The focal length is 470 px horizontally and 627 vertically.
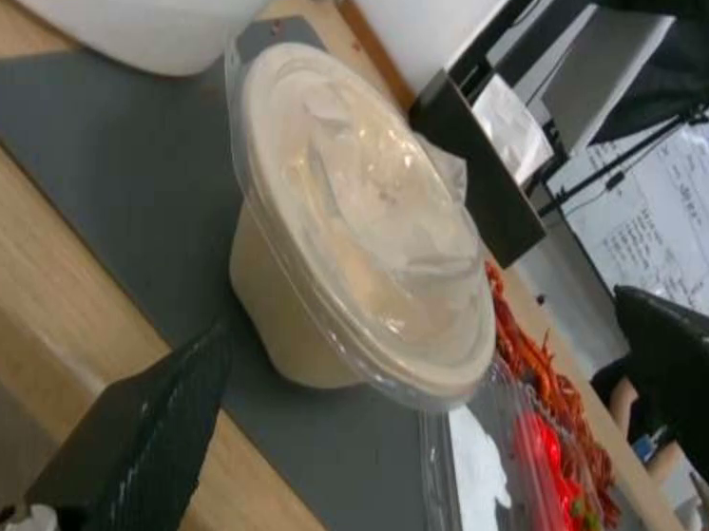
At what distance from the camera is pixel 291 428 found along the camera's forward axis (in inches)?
8.99

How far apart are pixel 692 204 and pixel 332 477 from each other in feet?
9.795

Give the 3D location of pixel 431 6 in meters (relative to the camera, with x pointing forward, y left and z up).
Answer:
(0.722, -0.123, 0.304)

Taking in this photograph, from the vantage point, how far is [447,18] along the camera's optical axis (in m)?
0.724

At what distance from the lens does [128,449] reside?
0.256 ft

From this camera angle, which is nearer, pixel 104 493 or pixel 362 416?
pixel 104 493

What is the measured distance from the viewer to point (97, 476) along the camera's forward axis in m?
0.073

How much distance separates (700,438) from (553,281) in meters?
3.105

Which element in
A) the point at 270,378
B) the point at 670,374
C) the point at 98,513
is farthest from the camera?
the point at 270,378

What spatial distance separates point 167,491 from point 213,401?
2.3cm

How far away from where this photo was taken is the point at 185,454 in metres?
0.095

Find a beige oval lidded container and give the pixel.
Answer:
(354, 226)

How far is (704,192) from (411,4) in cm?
256.2

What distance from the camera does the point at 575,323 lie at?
9.729ft

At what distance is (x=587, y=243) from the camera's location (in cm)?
263.2

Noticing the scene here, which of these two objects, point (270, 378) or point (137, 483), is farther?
point (270, 378)

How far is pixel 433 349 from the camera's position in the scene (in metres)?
0.209

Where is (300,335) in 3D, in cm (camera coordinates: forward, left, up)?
(21.8, 2.5, -2.5)
